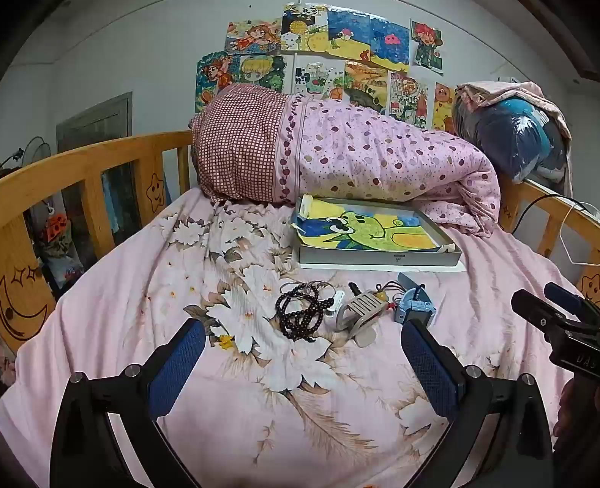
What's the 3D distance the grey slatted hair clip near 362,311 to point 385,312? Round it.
about 8 centimetres
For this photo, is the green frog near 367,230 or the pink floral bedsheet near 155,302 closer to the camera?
the pink floral bedsheet
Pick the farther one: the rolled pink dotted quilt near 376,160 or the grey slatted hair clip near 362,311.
the rolled pink dotted quilt
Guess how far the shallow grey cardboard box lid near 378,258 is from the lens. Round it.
about 40 centimetres
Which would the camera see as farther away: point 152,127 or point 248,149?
point 152,127
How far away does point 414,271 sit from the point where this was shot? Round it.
about 40 centimetres
